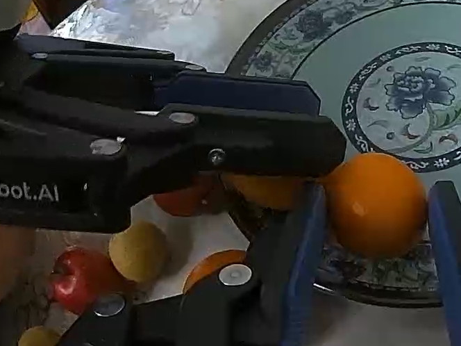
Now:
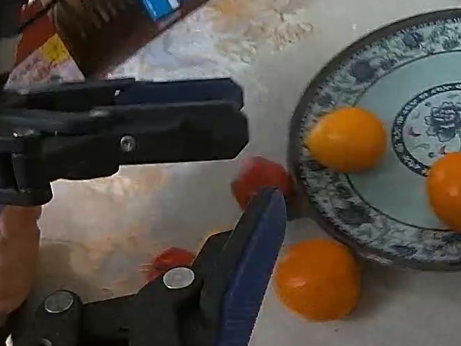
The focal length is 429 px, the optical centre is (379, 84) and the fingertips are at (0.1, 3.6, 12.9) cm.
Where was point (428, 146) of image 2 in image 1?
[387, 124]
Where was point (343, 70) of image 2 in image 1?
[289, 24]
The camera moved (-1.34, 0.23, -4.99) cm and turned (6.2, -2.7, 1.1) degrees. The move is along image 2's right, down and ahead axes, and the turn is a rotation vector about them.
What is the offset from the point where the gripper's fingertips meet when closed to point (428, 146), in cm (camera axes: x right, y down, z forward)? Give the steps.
Match in image 1: (387, 124)
Lens distortion: small
With the camera's turn undone = (387, 124) rotated by (-6.2, 2.7, -1.1) degrees = (409, 171)
Parallax in y = 171 - 146 = 25 px
Pixels from centre = 171 - 84 = 87 px
Depth = (focal length * move down - pixels from centre * move ahead) / parallax = (429 * 0.23 - 87 * (-4.99)) / 25 = (98.67 - (-434.13)) / 25 = 532.8 / 25 = 21.3 cm
Right of the camera = (x - centre x) * depth / focal length = (428 - 379) * 21.3 / 429 = 2.4 cm
Down from the camera = (y - centre y) * depth / focal length = (146 - 84) * 21.3 / 429 = 3.1 cm
Offset = (right, down, depth) - fingertips = (2.4, 3.1, 21.3) - (0.1, 3.6, 12.9) = (2.3, -0.5, 8.4) cm
Is that point where the fingertips would close? no
